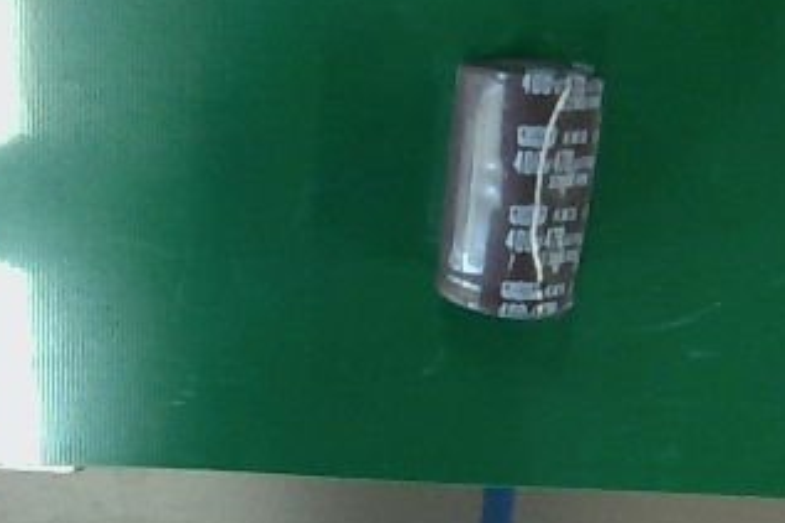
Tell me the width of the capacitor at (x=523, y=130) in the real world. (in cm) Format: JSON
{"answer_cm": 3.1}

